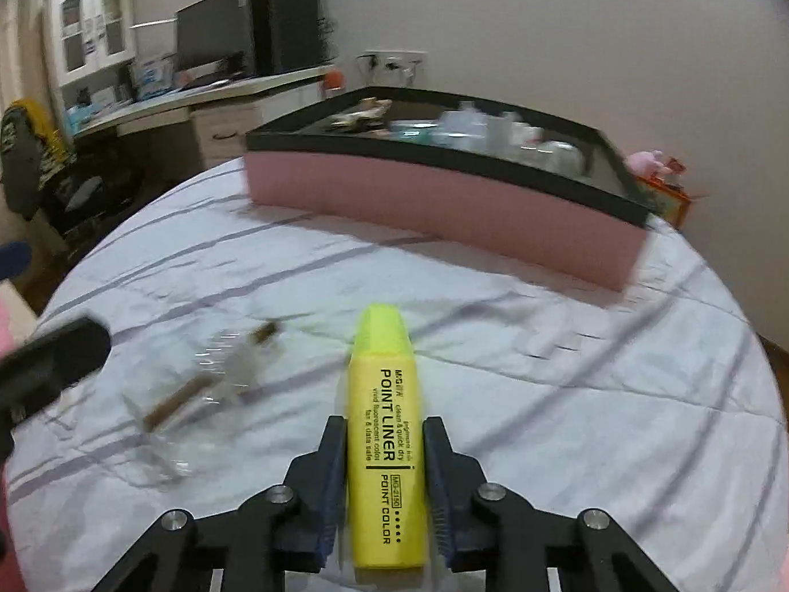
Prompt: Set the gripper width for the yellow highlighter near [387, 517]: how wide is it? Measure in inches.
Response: 0.9

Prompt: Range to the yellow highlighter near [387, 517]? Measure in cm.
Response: 9.2

